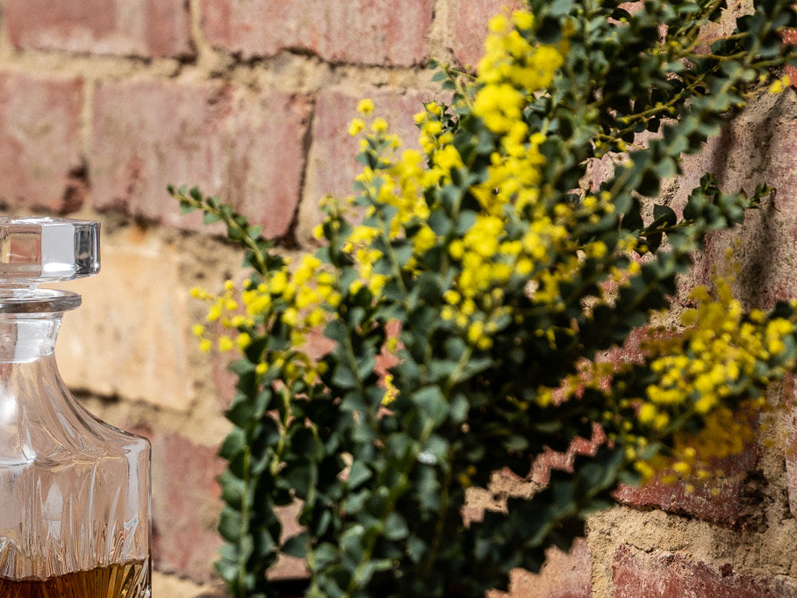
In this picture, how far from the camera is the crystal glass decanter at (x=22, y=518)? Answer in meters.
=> That's 1.063 meters.
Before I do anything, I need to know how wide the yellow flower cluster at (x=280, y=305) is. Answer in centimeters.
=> Somewhere near 5.3 centimeters.
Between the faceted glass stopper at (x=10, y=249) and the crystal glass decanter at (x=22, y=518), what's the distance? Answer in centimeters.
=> Around 11.3 centimeters.
